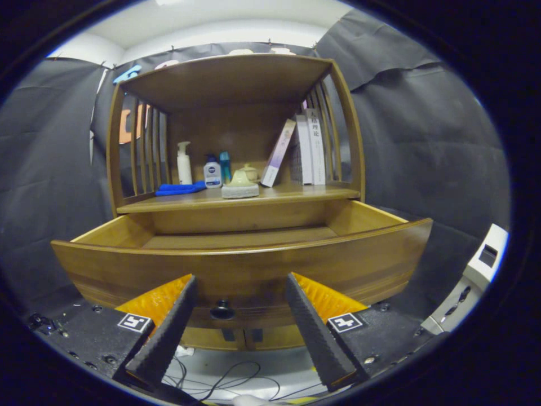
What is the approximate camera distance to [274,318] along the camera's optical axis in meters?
0.15

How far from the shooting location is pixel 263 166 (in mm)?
651

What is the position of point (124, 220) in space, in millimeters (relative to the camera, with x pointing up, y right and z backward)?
(-43, -308, -292)

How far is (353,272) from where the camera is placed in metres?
0.15

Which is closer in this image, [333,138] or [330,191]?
[330,191]

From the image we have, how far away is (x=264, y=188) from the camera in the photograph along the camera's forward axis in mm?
483

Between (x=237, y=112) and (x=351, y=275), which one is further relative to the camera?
(x=237, y=112)

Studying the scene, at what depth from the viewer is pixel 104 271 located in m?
0.12

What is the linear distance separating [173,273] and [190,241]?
30.0cm

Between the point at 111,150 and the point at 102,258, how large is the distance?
0.994 ft

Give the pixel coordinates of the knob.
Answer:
[222, 309]

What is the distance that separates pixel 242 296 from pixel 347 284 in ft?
0.35

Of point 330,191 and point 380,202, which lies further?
point 380,202

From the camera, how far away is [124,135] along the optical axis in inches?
30.10

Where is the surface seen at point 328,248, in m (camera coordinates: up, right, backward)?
(-0.043, 0.050, -0.144)

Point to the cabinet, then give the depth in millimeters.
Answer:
(237, 141), 620 millimeters

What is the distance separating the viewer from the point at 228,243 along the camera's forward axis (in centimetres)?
39.4

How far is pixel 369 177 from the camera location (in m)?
0.87

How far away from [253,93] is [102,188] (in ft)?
3.64
